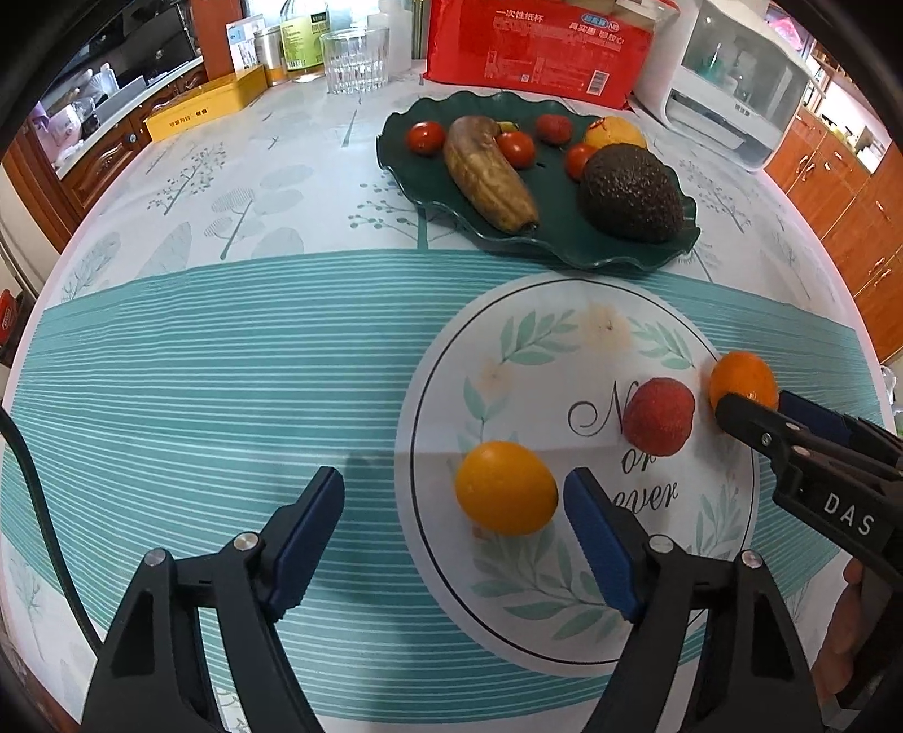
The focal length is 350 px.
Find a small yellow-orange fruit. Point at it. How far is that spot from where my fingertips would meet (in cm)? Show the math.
Where the fingertips would meet: pixel (448, 472), depth ≈ 13.1 cm
Small yellow-orange fruit: pixel (507, 488), depth ≈ 10.8 cm
Forward = object depth - fingertip depth = 10.8 - 13.1 = -2.3 cm
Right of the fingertips ≈ 1.9 cm
Down from the fingertips ≈ 0.0 cm
Distance = √(forward² + right² + down²) = √((-2.3)² + 1.9² + 0.0²) = 3.0 cm
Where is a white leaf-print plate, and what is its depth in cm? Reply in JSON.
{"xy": [728, 536], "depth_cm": 12.4}
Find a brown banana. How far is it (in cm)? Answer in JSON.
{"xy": [489, 172], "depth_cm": 16.3}
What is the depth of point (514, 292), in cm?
17.3
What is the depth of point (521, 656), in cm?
10.4
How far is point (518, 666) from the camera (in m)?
0.102
